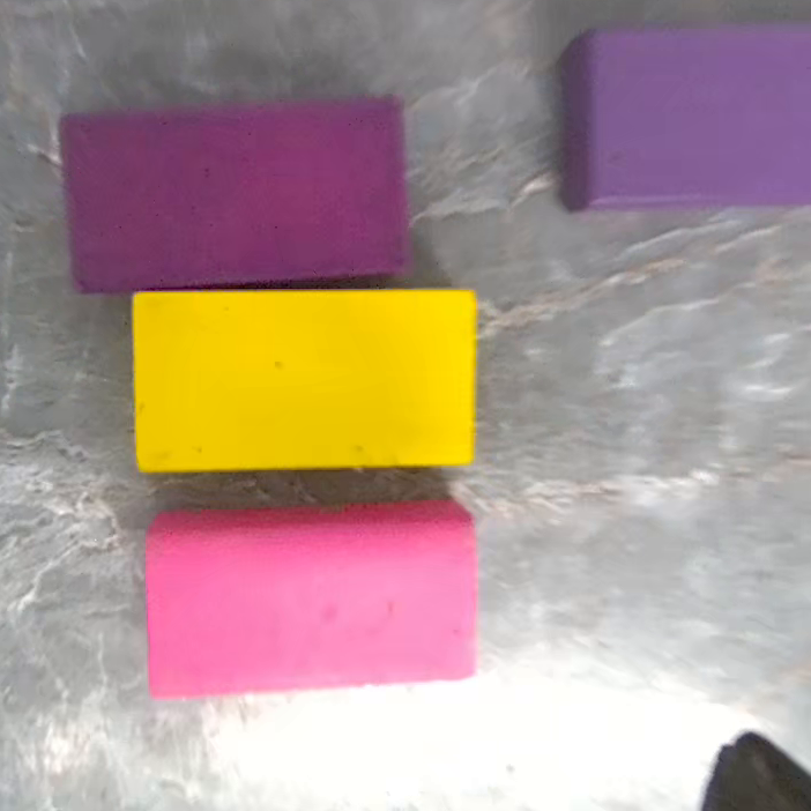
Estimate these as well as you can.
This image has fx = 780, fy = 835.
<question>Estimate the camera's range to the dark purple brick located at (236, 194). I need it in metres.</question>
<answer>Maybe 0.132m.</answer>
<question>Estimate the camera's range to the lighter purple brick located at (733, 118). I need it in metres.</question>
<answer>Maybe 0.136m.</answer>
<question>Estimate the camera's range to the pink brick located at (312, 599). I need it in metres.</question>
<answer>Maybe 0.139m.</answer>
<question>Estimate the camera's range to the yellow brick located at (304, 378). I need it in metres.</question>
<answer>Maybe 0.135m.</answer>
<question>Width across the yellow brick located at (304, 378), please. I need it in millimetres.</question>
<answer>The yellow brick located at (304, 378): about 29mm.</answer>
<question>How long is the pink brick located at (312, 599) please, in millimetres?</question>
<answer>around 59mm</answer>
